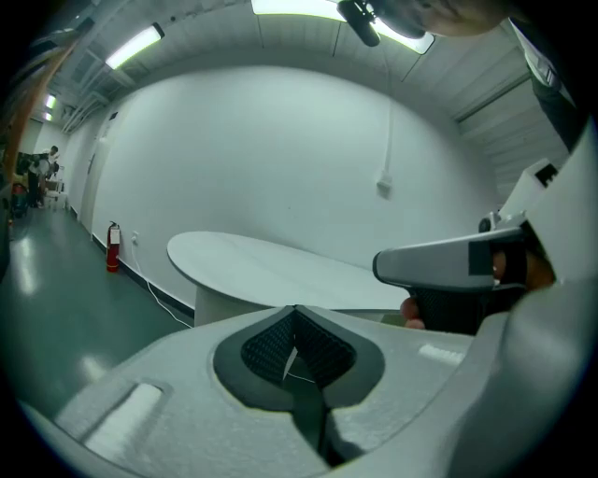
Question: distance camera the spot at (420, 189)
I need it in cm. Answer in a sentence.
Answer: Relative to the camera, the spot at (420, 189) sits at a depth of 79.8 cm.

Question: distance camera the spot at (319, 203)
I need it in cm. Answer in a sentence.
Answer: Relative to the camera, the spot at (319, 203) sits at a depth of 78.8 cm.

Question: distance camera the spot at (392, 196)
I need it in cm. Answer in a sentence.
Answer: Relative to the camera, the spot at (392, 196) sits at a depth of 79.5 cm.

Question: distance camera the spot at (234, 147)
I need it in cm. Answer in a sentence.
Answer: Relative to the camera, the spot at (234, 147) sits at a depth of 76.7 cm.

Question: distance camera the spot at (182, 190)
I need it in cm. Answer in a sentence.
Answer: Relative to the camera, the spot at (182, 190) sits at a depth of 77.7 cm.

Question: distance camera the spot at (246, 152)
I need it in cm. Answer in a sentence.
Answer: Relative to the camera, the spot at (246, 152) sits at a depth of 77.0 cm.

